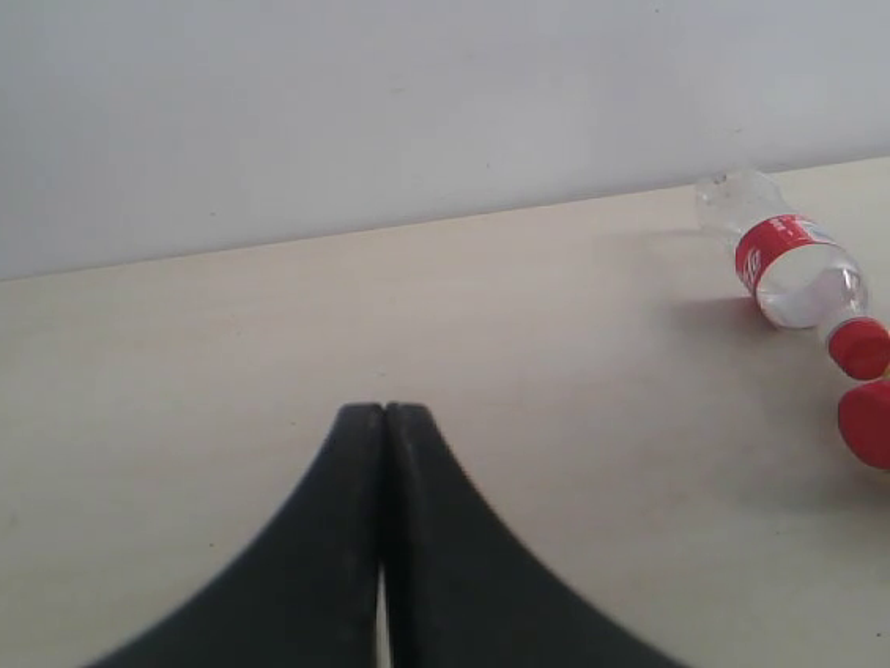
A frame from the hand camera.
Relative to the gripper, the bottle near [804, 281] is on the right.
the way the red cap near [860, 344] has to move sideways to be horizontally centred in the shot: left.
